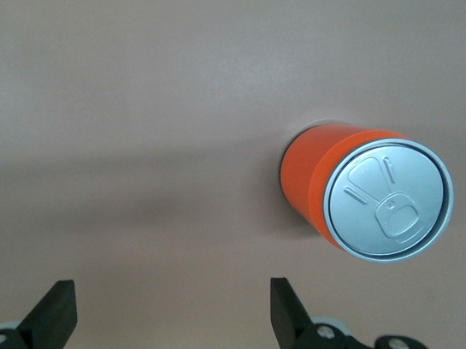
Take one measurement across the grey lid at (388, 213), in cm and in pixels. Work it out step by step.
True size ≈ 16.4 cm
Opposite edges: (388, 139), (388, 261)
Size in pixels = 261 - 139 = 122 px
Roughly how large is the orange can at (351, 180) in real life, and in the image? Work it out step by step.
True size ≈ 25.1 cm
Opposite edges: (289, 148), (443, 229)
Size in pixels = √((443 - 289)² + (229 - 148)²) = 174 px
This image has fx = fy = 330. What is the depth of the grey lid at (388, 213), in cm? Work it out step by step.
Distance = focal length · true size / size in pixels = 330 · 16.4 / 122 = 44.4 cm
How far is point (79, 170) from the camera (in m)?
0.63
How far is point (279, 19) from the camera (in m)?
0.58
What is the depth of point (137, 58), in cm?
59.2
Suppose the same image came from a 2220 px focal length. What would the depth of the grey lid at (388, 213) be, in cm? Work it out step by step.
Distance = focal length · true size / size in pixels = 2220 · 16.4 / 122 = 298.4 cm
